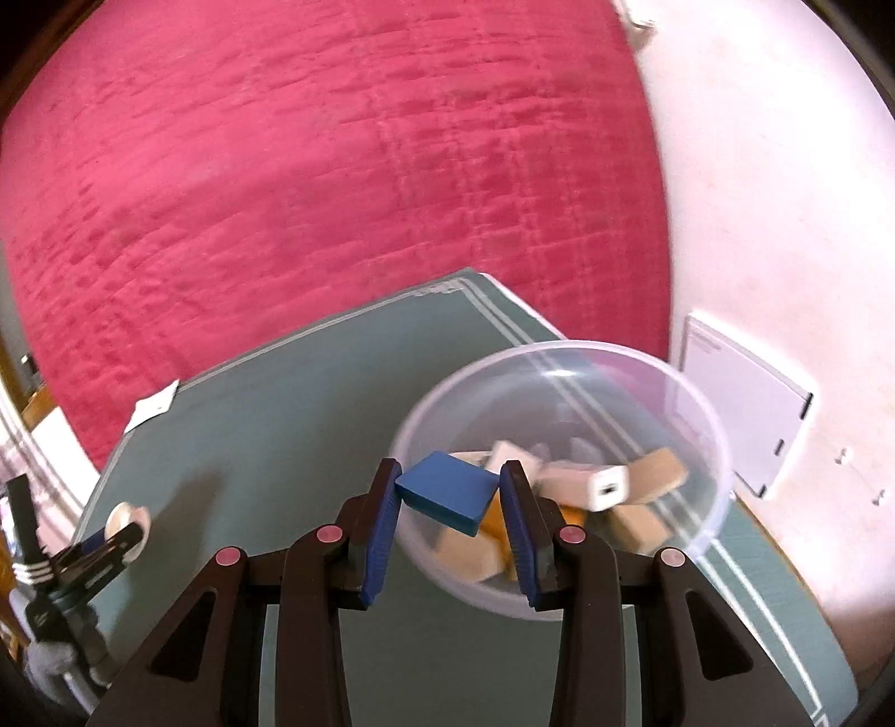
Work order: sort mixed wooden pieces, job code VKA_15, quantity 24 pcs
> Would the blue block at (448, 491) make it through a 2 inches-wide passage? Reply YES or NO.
YES
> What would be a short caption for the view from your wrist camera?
Gripper holding a blue block by a bowl
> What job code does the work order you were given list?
VKA_15
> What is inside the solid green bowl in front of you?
The bowl is see-through, not solid green; it holds several blocks.
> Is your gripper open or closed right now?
It is closed on a small blue block.
